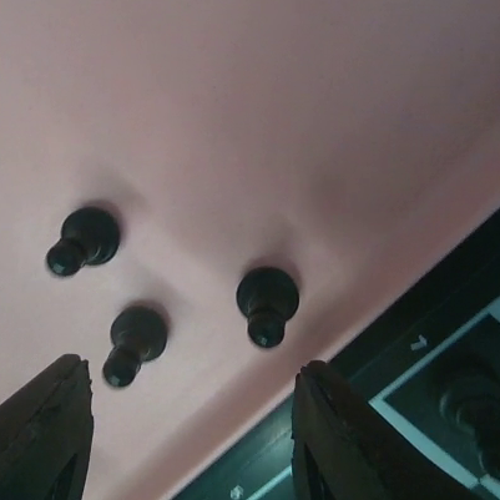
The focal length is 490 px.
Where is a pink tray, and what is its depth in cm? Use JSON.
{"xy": [311, 94], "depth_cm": 11.2}
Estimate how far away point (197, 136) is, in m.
0.119
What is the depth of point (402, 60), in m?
0.107
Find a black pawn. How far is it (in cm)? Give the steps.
Position in the image: (89, 241)
Edges: (61, 232), (110, 259)
Span in the image = √((110 − 61)² + (259 − 232)²) = 56 px
Real span ≈ 1.4 cm
Distance = focal length × real span / span in the image = 490 × 1.4 / 56 = 12.2 cm
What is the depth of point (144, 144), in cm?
12.2
